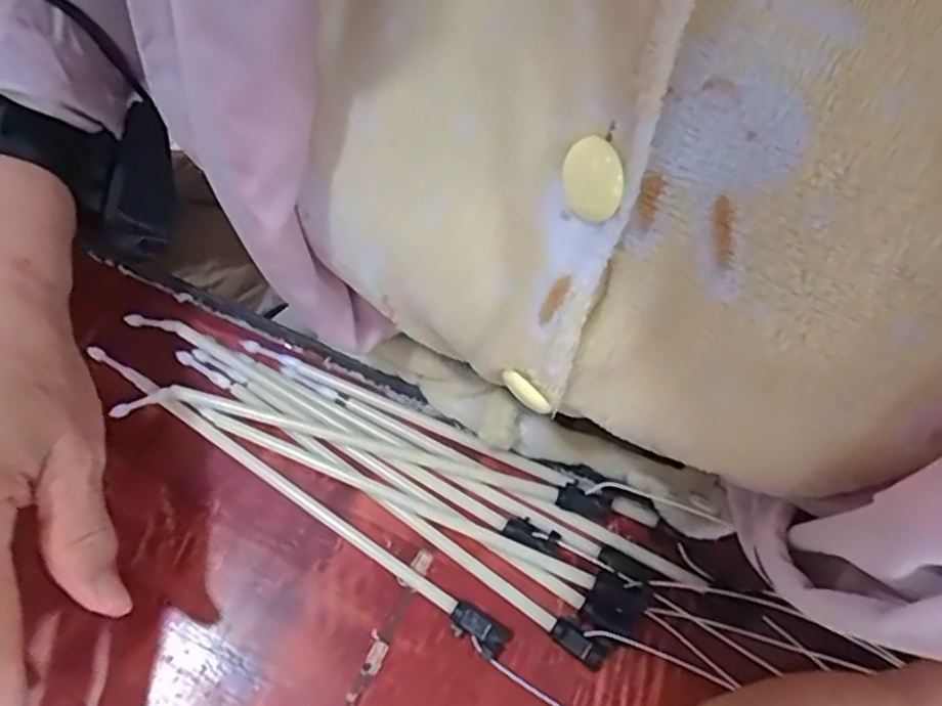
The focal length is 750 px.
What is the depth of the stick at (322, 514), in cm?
32.6
